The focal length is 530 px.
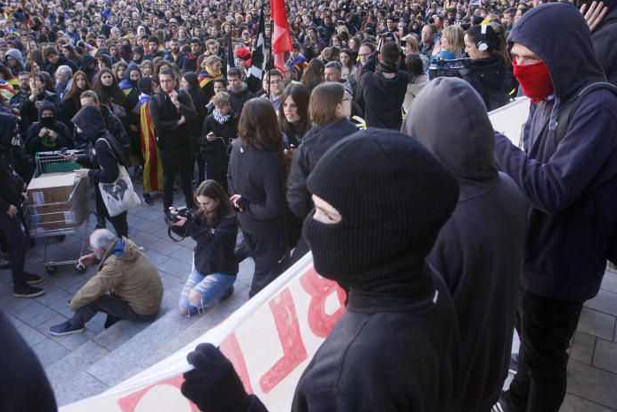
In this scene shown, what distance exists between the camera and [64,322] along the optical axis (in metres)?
5.25

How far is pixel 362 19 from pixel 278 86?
12563mm

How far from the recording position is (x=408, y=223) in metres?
1.22

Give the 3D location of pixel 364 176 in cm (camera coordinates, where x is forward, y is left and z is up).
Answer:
(121, -13, 7)

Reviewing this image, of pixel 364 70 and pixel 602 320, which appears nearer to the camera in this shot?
pixel 602 320

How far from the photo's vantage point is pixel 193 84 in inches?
304

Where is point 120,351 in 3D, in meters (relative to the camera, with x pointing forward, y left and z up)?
(4.18, 1.49, -1.15)

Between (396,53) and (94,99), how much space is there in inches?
149

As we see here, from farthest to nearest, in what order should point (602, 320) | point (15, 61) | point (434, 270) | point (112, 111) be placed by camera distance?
point (15, 61)
point (112, 111)
point (602, 320)
point (434, 270)

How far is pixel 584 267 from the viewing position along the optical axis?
230 centimetres

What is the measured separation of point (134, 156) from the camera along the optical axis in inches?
336

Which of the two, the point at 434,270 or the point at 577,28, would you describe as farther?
the point at 577,28

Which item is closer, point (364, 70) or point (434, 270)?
point (434, 270)

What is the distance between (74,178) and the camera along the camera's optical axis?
20.2 feet

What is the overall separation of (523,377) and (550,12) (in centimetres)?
187

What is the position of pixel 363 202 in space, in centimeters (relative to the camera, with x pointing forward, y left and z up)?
(122, -13, 1)

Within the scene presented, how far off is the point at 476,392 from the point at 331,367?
862mm

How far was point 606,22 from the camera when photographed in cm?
351

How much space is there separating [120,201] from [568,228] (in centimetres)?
512

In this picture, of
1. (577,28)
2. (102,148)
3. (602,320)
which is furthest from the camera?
(102,148)

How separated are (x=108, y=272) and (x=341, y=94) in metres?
2.77

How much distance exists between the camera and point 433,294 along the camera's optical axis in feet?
4.42

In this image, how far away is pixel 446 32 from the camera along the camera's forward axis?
23.9 feet
